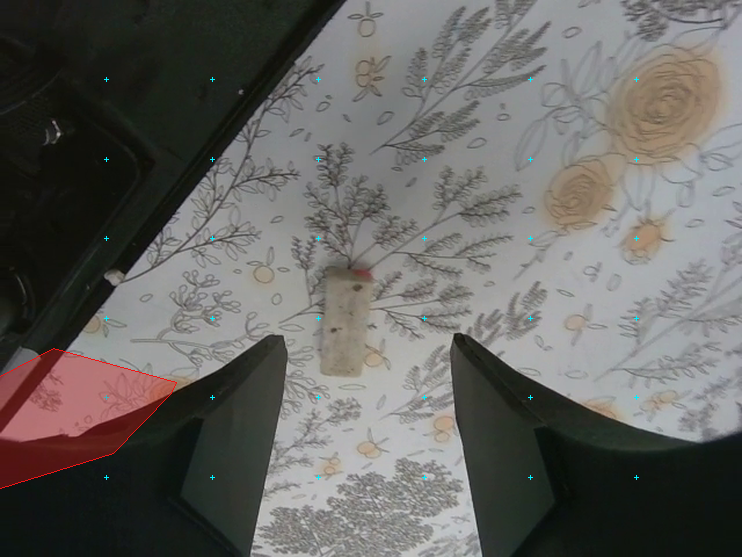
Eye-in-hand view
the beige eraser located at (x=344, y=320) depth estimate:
20 centimeters.
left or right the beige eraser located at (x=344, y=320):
Left.
